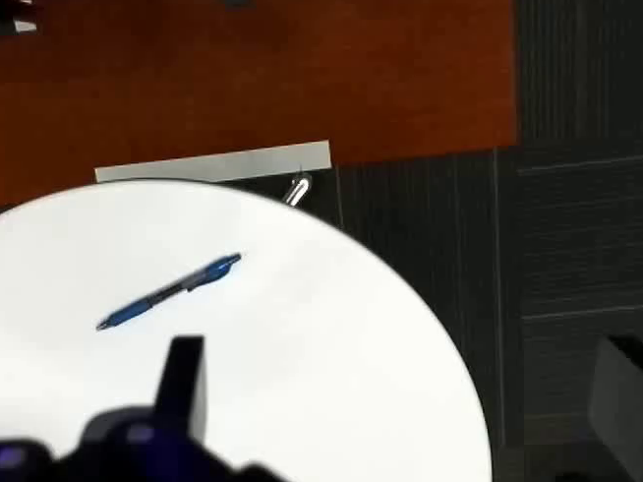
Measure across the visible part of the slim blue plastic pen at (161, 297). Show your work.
Real size: about 14.4 cm
Edges: (96, 330), (241, 258)
Size in the image = sqrt((241 - 96)^2 + (330 - 258)^2) = 162 px
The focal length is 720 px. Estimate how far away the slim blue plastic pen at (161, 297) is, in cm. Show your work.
Distance from the camera = focal length * real size / size in the image = 720 * 14.4 / 162 = 64.0 cm
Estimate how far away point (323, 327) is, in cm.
64.1
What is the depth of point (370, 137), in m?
1.364
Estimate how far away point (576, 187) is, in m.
1.402
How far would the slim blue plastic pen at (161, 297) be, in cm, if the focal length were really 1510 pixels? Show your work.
Distance from the camera = focal length * real size / size in the image = 1510 * 14.4 / 162 = 134.2 cm
